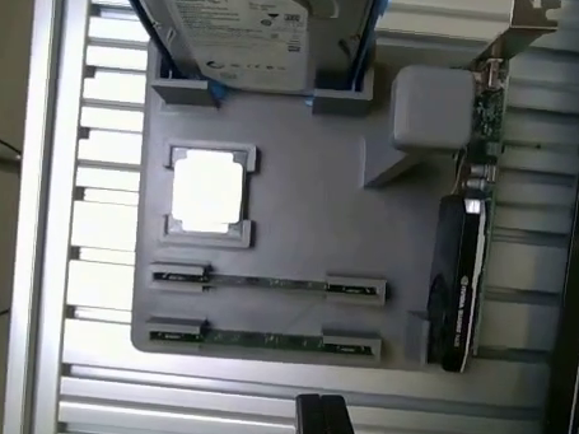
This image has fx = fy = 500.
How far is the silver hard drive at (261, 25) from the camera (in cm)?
23.2
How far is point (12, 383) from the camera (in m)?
0.335
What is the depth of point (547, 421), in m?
0.317
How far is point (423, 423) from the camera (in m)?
0.334
